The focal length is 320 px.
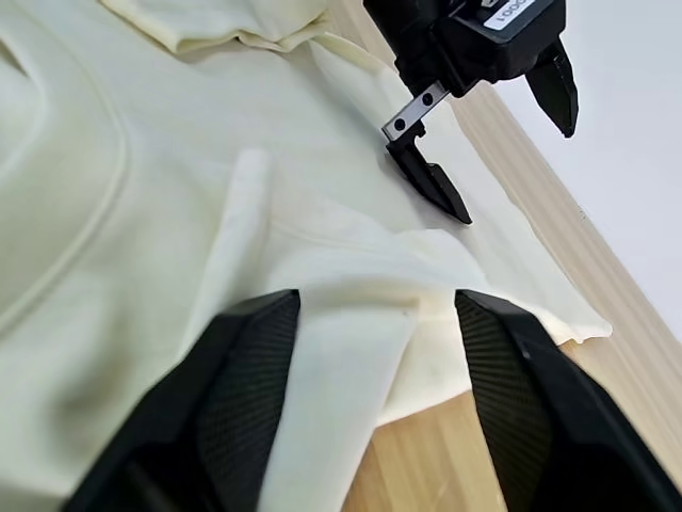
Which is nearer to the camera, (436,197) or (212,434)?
(212,434)

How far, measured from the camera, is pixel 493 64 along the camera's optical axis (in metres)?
0.187

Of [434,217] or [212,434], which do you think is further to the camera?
[434,217]

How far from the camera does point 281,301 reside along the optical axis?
88mm

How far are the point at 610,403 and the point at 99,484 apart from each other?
0.277 ft

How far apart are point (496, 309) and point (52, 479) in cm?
12.0

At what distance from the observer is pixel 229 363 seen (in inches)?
2.49

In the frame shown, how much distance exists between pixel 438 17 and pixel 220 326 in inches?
9.10

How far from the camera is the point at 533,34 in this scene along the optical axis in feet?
0.580

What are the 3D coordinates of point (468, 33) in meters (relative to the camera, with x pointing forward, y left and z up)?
(0.189, -0.070, 0.141)

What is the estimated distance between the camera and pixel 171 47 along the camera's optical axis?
180 millimetres

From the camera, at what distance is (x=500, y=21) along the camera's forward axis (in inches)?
7.07

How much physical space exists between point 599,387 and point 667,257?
1.765 feet

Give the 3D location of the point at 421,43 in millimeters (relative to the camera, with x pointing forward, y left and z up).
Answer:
(211, -48, 150)

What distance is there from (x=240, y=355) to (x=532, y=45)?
0.224m

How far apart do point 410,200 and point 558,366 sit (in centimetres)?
20.3

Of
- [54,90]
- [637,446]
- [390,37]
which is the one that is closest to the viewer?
[637,446]

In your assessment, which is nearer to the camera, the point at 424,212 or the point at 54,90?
the point at 54,90

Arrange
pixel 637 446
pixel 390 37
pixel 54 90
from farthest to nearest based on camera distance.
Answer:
pixel 390 37, pixel 54 90, pixel 637 446

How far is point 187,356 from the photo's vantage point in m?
0.062

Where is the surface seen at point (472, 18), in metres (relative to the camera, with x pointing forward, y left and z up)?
(0.187, -0.072, 0.148)

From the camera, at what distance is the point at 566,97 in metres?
0.229

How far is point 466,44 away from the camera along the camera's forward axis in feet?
0.637
